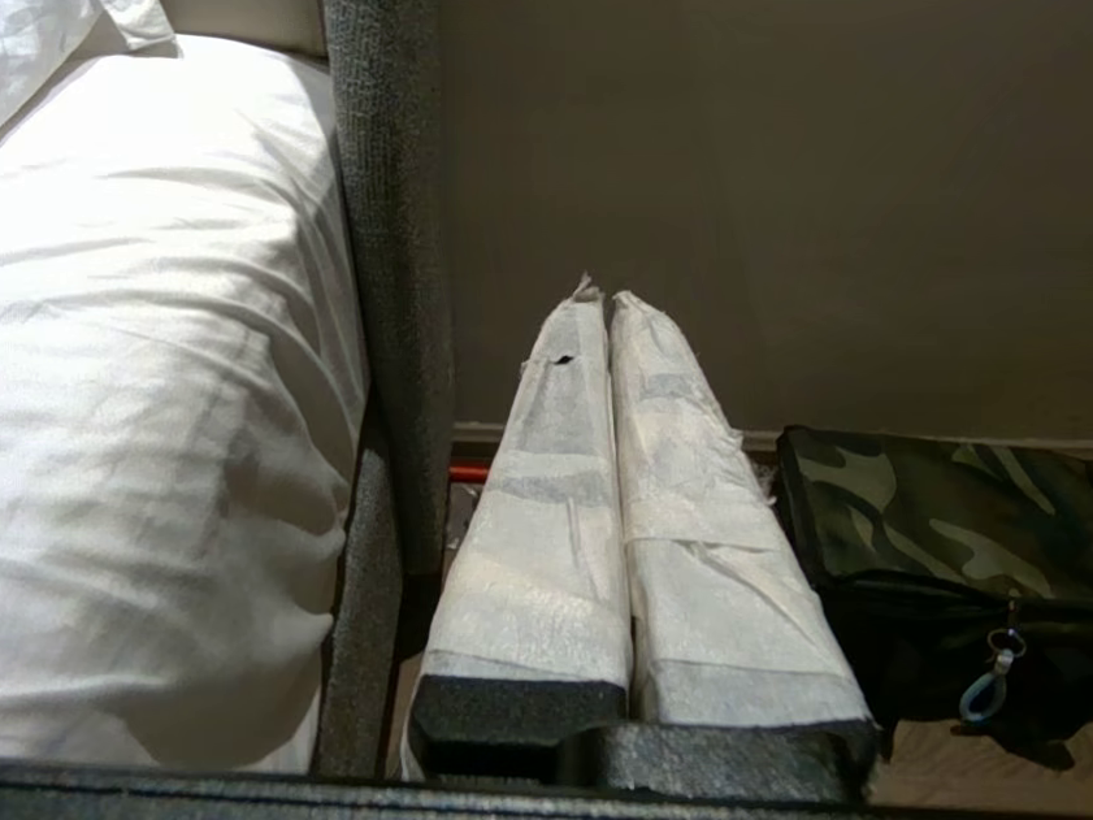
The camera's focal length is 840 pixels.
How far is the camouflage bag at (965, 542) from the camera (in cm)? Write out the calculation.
Physical size ≈ 26.5 cm
Endpoints: (950, 718), (975, 443)
Apparent size = sqrt((975 - 950)^2 + (718 - 443)^2) = 276 px
Depth = focal length * physical size / apparent size = 840 * 26.5 / 276 = 80.7 cm
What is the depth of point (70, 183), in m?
0.41
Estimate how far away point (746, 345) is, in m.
0.94
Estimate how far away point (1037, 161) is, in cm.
78.9
